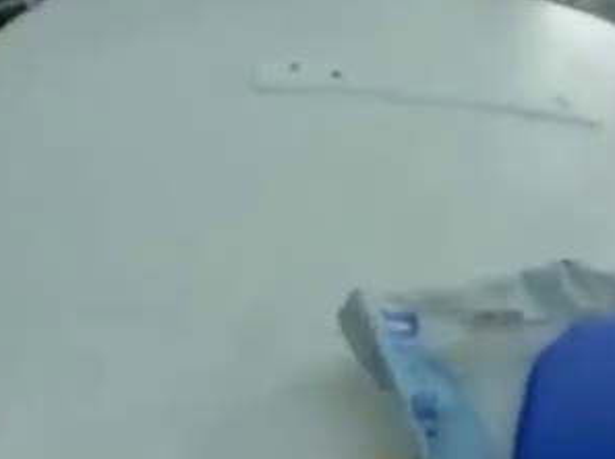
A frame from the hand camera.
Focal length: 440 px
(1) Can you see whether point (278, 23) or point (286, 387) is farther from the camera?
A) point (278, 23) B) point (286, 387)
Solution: A
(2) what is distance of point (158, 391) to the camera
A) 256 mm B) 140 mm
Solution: B
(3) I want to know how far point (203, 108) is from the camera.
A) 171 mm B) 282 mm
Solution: B
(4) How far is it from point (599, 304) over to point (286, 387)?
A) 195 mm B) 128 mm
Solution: B
